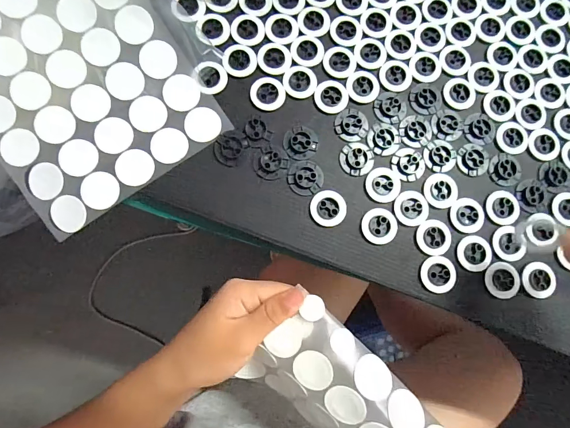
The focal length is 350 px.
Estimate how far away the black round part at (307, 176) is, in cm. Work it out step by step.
Endpoints: (286, 178), (323, 178)
Physical span ≈ 2.9 cm
Span in the image = 323 − 286 = 37 px
Depth = focal length × physical span ÷ span in the image = 350 × 2.9 ÷ 37 = 27.4 cm
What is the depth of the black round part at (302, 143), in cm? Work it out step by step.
Endpoints: (282, 143), (318, 143)
Physical span ≈ 2.9 cm
Span in the image = 318 − 282 = 36 px
Depth = focal length × physical span ÷ span in the image = 350 × 2.9 ÷ 36 = 28.2 cm
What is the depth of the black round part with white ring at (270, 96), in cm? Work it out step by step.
Endpoints: (249, 94), (285, 94)
Physical span ≈ 2.9 cm
Span in the image = 285 − 249 = 36 px
Depth = focal length × physical span ÷ span in the image = 350 × 2.9 ÷ 36 = 28.2 cm
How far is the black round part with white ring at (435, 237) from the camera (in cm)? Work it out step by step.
Endpoints: (433, 219), (433, 255)
Physical span ≈ 2.9 cm
Span in the image = 255 − 219 = 36 px
Depth = focal length × physical span ÷ span in the image = 350 × 2.9 ÷ 36 = 28.2 cm
